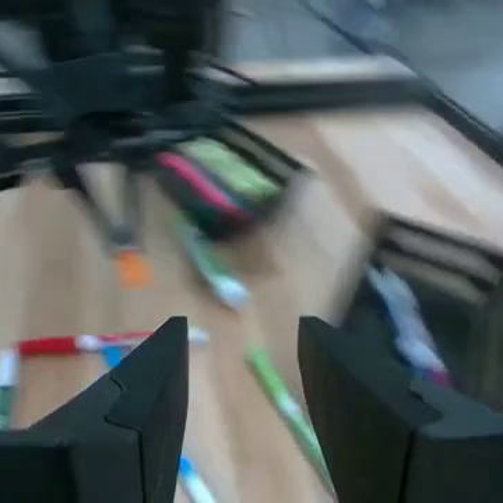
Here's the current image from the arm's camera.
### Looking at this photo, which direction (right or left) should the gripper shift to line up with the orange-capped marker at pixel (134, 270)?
left

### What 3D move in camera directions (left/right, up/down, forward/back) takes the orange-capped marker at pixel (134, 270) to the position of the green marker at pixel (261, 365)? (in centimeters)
10.0 right, 6.4 down, 7.7 back

